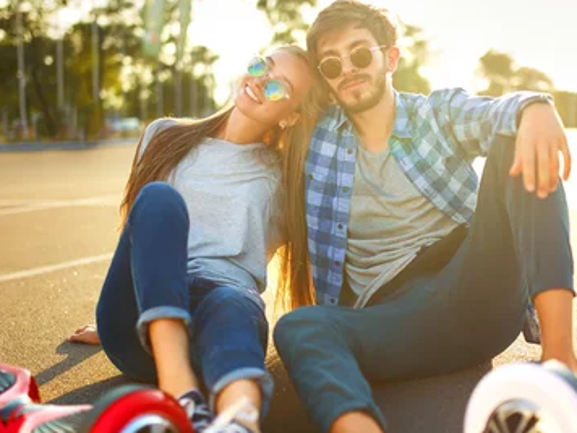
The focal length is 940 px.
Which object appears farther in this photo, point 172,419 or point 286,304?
point 286,304

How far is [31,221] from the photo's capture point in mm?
9253

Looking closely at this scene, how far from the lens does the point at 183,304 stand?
2.67 meters

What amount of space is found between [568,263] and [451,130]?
3.03 feet

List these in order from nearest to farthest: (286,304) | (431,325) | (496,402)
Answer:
(496,402) < (431,325) < (286,304)

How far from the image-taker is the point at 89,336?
4.03m

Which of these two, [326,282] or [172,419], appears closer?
[172,419]

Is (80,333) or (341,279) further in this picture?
(80,333)

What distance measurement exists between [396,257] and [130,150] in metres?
34.2

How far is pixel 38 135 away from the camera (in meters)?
56.2

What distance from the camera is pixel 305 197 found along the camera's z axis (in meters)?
3.53

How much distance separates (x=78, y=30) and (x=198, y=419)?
60.5 metres

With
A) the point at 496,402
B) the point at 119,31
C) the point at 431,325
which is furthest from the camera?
the point at 119,31

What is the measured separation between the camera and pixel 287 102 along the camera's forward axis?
139 inches

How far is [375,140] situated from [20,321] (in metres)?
2.18

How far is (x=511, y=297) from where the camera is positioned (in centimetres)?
309

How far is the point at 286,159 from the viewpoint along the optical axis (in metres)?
3.61

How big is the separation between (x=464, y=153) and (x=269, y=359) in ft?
3.87

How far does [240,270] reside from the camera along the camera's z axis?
339 cm

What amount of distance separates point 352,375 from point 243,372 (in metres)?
0.28

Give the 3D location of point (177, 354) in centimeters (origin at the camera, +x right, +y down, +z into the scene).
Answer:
(-30, 37, 256)

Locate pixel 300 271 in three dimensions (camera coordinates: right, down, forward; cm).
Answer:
(5, 22, 369)

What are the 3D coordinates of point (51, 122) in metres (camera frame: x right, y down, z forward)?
(-13.38, -5.31, 53.88)
